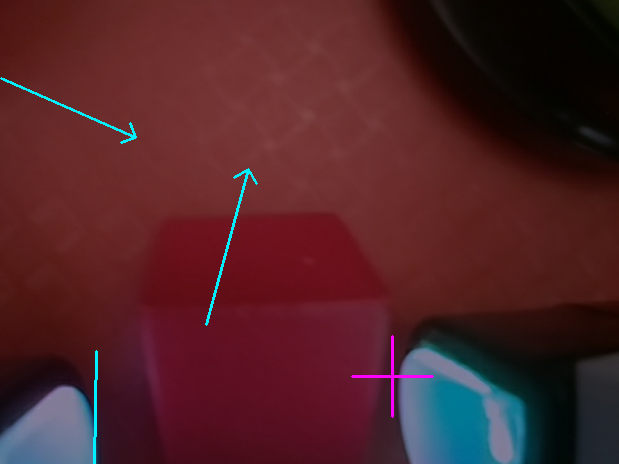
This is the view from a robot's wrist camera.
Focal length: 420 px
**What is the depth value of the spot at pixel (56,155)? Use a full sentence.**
The range from the camera to the spot at pixel (56,155) is 6.4 cm.

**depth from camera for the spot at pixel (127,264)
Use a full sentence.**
The z-distance from the camera to the spot at pixel (127,264) is 6.6 cm.

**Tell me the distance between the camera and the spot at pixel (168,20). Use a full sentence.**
The estimated depth of the spot at pixel (168,20) from the camera is 6.7 cm.

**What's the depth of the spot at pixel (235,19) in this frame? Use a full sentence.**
The z-distance from the camera to the spot at pixel (235,19) is 6.9 cm.

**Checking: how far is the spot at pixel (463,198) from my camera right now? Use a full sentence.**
The z-distance from the camera to the spot at pixel (463,198) is 7.6 cm.

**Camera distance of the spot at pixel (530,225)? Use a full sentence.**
The camera sees the spot at pixel (530,225) at a depth of 7.9 cm.

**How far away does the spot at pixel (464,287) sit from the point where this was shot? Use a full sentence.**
Seen from the camera, the spot at pixel (464,287) lies at a depth of 7.6 cm.

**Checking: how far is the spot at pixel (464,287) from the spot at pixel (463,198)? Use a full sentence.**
A straight line from the spot at pixel (464,287) to the spot at pixel (463,198) would be 1.6 cm long.

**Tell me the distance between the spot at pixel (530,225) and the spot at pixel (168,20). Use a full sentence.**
The spot at pixel (530,225) and the spot at pixel (168,20) are 7.3 cm apart.

